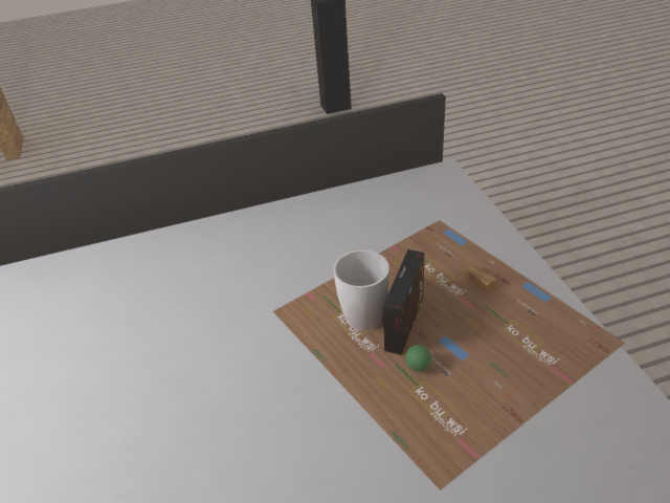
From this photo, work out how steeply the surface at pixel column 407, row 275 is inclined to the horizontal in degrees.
1
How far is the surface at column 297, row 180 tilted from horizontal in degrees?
90
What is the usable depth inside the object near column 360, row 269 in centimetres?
11
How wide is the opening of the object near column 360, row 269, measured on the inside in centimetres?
8
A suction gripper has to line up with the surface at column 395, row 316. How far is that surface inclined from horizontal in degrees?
90
